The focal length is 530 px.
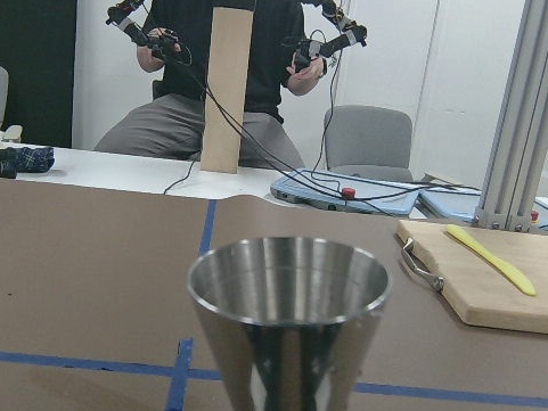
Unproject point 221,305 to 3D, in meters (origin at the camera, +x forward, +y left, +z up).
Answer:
(0.152, 0.015, -0.029)

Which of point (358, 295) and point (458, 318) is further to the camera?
point (458, 318)

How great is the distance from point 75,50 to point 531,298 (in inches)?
92.38

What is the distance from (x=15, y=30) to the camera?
2229mm

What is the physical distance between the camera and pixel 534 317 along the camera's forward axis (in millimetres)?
458

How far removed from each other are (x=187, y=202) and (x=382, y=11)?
2095 mm

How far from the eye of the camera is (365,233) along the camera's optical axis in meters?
0.665

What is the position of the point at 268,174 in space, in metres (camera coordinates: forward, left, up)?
(1.358, 0.015, 0.079)

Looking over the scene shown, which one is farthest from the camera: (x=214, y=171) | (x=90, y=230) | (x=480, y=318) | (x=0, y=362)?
(x=214, y=171)

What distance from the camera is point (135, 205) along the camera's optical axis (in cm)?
66.3

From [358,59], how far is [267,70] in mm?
1013

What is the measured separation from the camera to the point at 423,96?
261.9 centimetres

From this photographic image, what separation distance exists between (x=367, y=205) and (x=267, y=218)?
0.448 metres

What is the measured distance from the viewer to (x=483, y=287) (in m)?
0.499

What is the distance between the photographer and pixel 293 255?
15.9 cm

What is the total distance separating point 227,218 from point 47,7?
6.618 ft

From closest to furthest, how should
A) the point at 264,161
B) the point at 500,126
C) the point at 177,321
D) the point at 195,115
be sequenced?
1. the point at 177,321
2. the point at 500,126
3. the point at 264,161
4. the point at 195,115

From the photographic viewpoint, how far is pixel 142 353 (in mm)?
358

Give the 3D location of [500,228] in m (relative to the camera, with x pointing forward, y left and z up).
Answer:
(0.725, -0.302, -0.030)

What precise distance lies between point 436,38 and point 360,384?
2.468m

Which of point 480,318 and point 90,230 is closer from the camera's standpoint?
point 480,318

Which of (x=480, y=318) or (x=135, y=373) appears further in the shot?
(x=480, y=318)

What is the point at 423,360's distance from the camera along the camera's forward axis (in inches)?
15.68
